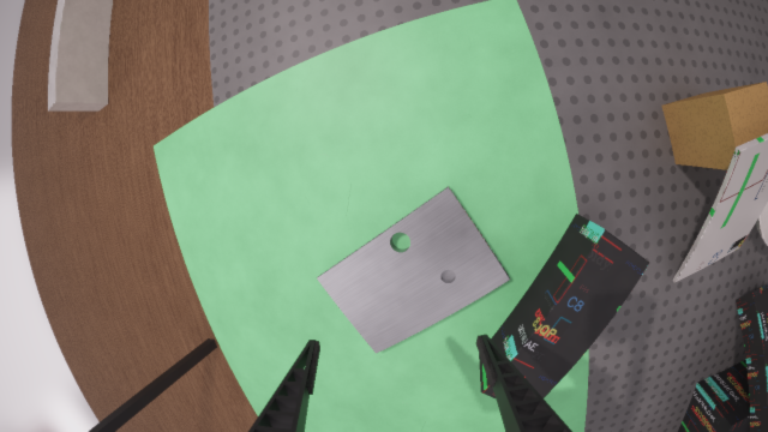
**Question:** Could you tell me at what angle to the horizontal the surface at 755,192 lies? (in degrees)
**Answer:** 38

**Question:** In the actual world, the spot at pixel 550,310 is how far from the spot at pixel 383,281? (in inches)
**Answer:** 5.2

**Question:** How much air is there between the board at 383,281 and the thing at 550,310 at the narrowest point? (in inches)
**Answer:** 0.8

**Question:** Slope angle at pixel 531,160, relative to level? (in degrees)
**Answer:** 0

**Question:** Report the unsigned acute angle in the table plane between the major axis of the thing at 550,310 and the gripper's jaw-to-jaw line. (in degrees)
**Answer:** 62

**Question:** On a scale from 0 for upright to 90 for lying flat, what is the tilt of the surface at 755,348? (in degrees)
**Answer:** 0

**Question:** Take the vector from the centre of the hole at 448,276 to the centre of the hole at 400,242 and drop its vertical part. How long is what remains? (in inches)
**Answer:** 1.8

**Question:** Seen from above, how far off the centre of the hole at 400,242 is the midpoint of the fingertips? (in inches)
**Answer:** 1.0

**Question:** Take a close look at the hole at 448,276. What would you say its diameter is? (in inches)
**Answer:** 0.5

